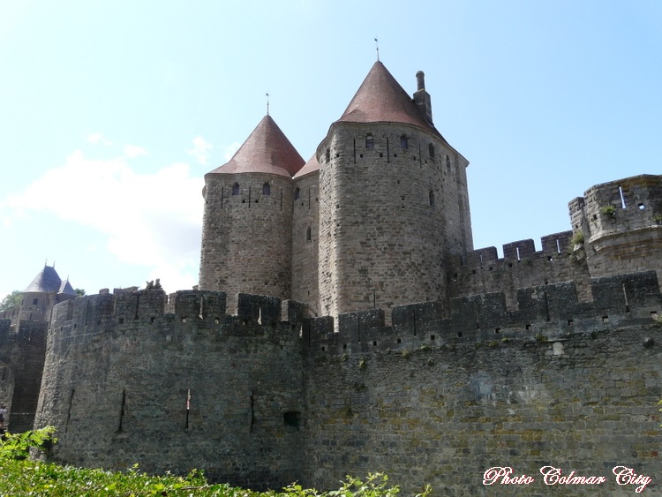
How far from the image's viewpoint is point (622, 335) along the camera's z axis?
408 inches

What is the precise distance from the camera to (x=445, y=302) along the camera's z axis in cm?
1278

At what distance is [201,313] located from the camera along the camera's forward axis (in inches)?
509

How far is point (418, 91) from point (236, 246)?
9885 millimetres

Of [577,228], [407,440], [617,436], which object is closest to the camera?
[617,436]

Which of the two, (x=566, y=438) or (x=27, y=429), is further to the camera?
(x=27, y=429)

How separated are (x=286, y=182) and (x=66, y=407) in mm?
13277

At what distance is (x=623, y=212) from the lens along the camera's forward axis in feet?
46.7

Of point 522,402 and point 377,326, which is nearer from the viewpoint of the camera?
point 522,402

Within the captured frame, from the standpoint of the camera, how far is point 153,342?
12617 mm

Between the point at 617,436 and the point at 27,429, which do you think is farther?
the point at 27,429

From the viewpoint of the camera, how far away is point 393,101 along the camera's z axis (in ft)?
67.7

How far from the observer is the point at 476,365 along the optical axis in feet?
38.0

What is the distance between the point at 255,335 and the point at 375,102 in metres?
10.8

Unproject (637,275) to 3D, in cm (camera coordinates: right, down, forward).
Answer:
(571, 51, 1053)

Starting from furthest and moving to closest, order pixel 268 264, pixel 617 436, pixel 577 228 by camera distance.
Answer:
pixel 268 264, pixel 577 228, pixel 617 436

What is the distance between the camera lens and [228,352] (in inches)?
504

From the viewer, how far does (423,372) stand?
476 inches

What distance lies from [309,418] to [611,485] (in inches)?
250

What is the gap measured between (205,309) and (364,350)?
3769 mm

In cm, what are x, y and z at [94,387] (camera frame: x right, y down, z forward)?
(-527, 308, 1256)

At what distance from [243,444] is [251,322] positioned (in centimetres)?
269

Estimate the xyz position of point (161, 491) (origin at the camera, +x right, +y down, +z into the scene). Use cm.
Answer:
(-171, 244, 568)
